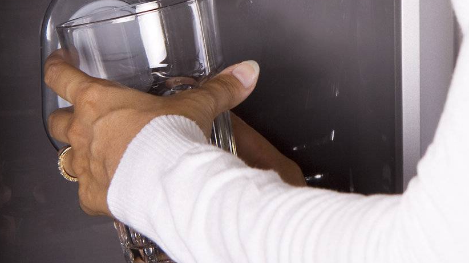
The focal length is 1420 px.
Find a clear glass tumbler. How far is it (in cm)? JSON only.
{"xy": [152, 68], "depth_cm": 78.2}
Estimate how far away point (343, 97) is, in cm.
88.1
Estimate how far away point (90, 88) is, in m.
0.751
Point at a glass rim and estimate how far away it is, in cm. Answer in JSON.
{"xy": [138, 11], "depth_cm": 77.4}
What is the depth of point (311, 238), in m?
0.612
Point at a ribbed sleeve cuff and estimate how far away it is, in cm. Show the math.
Pixel: (150, 167)
Edges: (118, 218), (182, 116)
Apparent size = sqrt((182 - 118)^2 + (218 - 116)^2) = 120 px
True size: about 5.8 cm
Depth = focal length * true size / apparent size = 1420 * 5.8 / 120 = 68.6 cm
